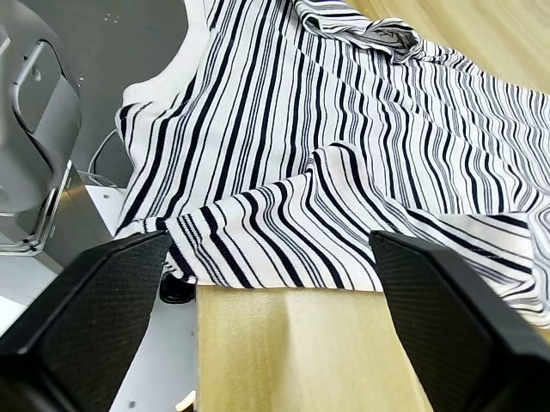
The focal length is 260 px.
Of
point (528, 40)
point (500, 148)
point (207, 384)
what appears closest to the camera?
point (207, 384)

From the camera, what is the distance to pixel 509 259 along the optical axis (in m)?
0.13

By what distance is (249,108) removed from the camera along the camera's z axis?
0.17m

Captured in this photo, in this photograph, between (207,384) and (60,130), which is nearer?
(207,384)

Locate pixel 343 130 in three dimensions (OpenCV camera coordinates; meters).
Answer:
(0.049, -0.064, 0.185)

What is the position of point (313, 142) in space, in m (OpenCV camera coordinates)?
(0.026, -0.052, 0.173)

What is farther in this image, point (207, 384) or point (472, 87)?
point (472, 87)

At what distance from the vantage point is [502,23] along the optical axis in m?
0.44

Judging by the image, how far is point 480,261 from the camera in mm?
140

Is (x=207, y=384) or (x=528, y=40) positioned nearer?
(x=207, y=384)

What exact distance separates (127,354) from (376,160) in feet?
0.57

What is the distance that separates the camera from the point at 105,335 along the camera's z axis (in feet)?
0.21

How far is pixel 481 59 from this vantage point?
0.33 metres

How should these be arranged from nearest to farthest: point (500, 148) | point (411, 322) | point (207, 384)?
point (411, 322)
point (207, 384)
point (500, 148)

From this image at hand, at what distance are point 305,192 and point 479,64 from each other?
341 millimetres

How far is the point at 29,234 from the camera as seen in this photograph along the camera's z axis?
0.23m

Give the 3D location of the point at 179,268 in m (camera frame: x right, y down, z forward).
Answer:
(-0.040, 0.020, 0.111)

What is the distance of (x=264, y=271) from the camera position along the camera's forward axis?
0.395 feet

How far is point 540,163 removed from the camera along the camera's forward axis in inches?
9.63

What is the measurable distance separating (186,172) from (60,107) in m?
0.12

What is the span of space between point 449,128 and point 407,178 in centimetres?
9.4

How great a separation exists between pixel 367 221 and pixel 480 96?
9.74 inches

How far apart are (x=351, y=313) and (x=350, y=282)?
0.01 metres
